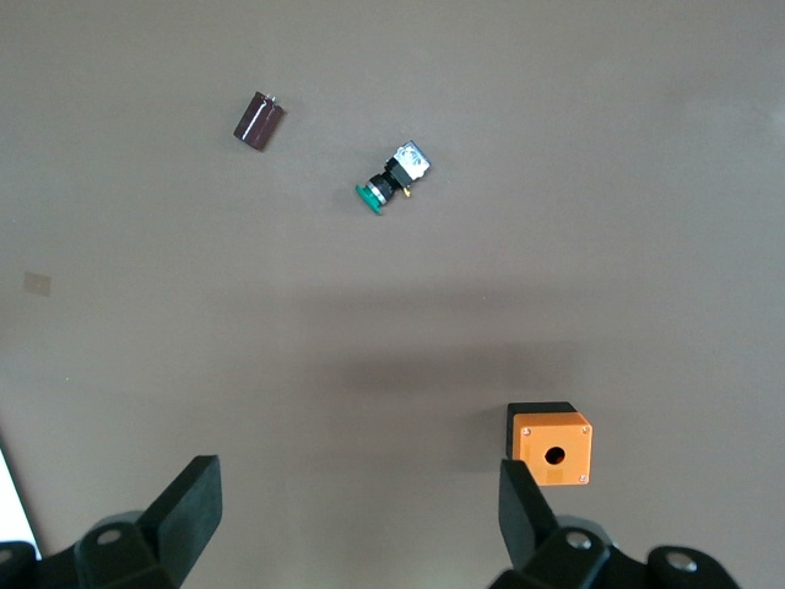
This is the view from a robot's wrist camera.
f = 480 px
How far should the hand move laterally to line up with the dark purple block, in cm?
left: 12.1

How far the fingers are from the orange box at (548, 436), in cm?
39.8

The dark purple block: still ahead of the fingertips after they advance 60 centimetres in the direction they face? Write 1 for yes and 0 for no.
0

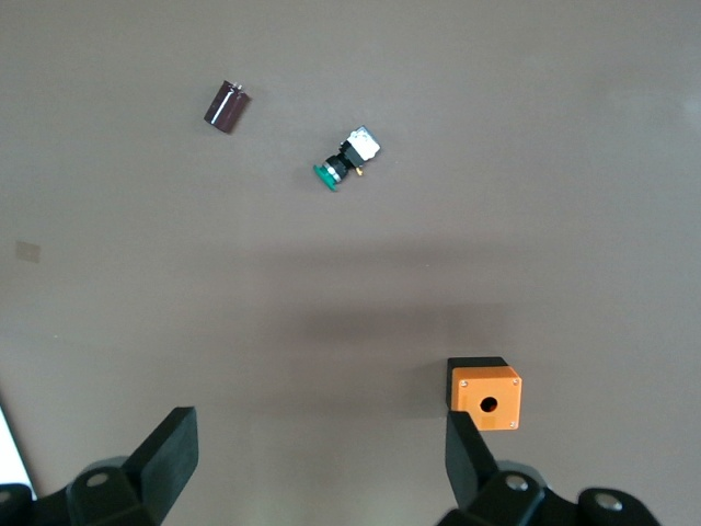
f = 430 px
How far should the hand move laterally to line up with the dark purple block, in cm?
left: 12.6

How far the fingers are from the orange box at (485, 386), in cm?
40.3

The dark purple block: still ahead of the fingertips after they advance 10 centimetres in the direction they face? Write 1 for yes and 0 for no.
1

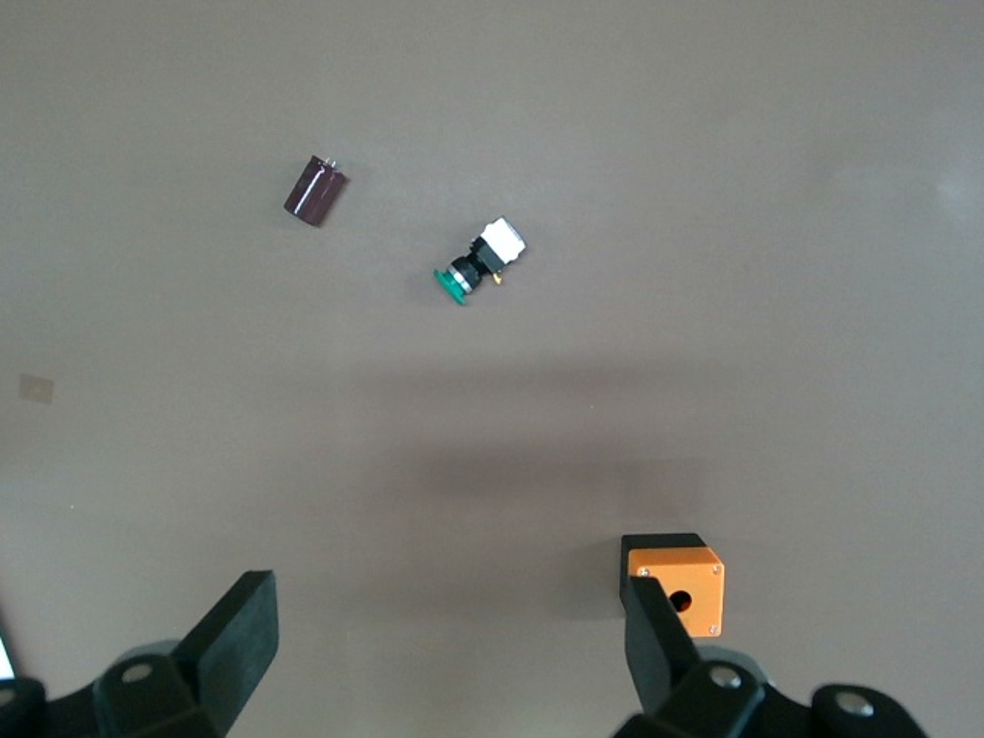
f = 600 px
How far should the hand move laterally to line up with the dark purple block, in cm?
left: 13.3

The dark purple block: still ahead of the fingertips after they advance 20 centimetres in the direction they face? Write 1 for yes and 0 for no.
1

